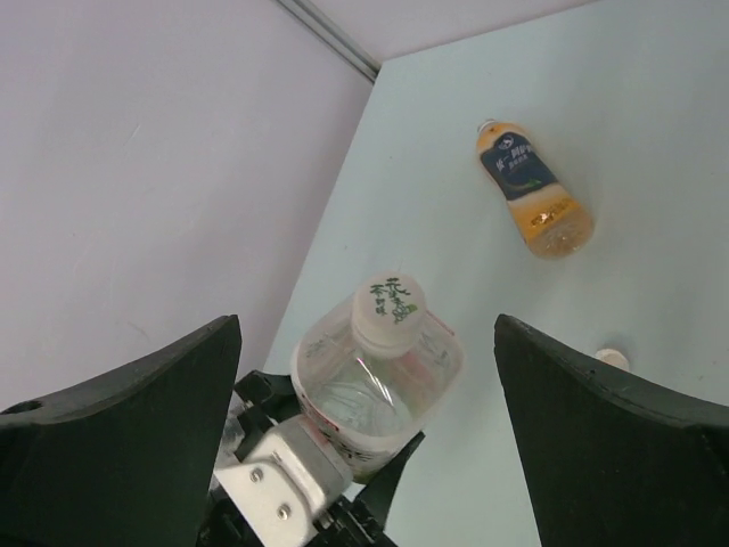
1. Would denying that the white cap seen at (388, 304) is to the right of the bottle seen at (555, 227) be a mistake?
no
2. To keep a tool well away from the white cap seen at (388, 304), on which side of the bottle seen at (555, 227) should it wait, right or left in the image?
right
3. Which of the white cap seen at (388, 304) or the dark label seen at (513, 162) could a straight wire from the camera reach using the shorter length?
the white cap
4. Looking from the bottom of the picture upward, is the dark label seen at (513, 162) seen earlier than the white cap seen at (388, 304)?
no
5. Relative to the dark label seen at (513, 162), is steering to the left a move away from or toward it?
away from
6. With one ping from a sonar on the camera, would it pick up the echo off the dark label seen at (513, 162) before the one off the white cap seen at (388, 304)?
no
